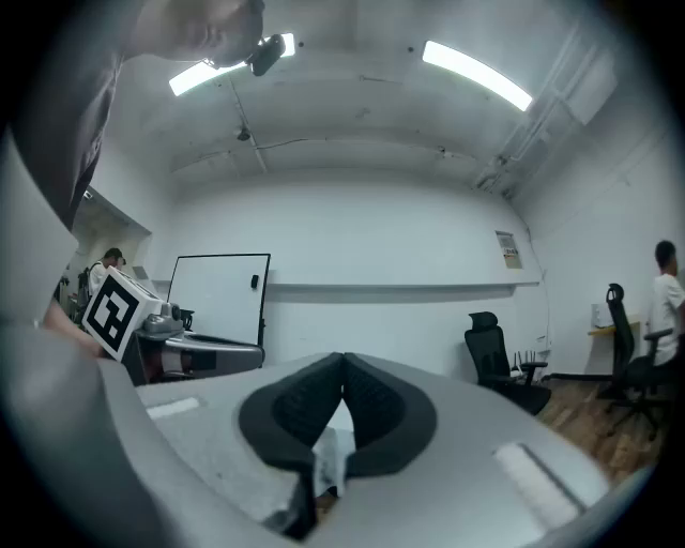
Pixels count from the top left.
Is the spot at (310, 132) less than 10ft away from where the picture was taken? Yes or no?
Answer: yes
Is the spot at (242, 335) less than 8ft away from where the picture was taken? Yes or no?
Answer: yes
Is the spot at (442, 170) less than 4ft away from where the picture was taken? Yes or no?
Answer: no
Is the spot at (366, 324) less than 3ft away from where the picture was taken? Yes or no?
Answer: no
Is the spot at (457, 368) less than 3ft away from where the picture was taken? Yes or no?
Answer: no
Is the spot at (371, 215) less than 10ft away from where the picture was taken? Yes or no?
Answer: yes
